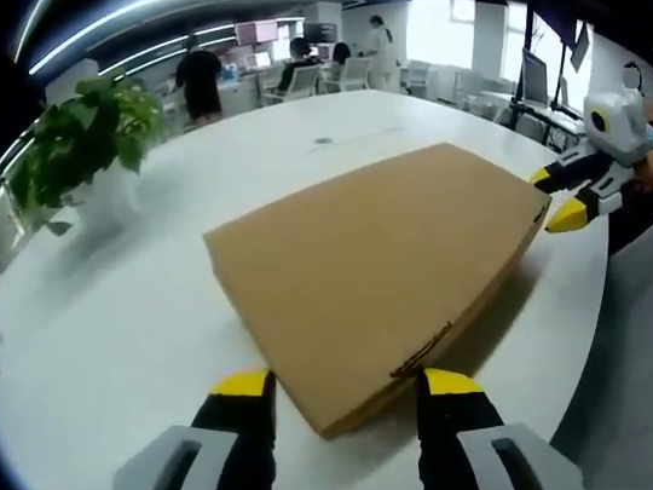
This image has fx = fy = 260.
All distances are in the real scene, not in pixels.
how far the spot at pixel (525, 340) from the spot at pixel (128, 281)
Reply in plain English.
Best guess: 48.0cm.
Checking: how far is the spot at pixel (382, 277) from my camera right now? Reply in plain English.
I'd say 12.8cm.
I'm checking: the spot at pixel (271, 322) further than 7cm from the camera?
Yes.
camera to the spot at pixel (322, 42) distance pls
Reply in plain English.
About 289.8cm from the camera.
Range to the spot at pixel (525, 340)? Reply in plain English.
The depth is 17.6cm.
